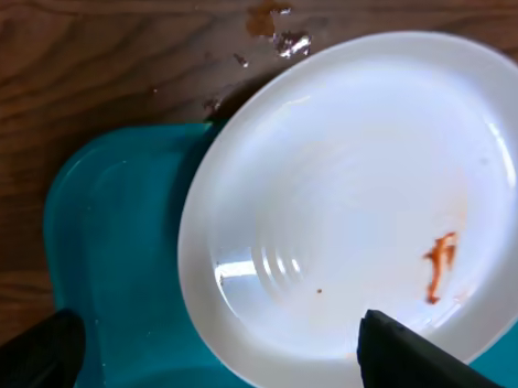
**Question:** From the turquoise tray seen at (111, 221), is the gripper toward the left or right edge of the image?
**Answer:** right

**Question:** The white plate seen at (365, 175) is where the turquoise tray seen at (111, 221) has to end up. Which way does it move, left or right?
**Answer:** right

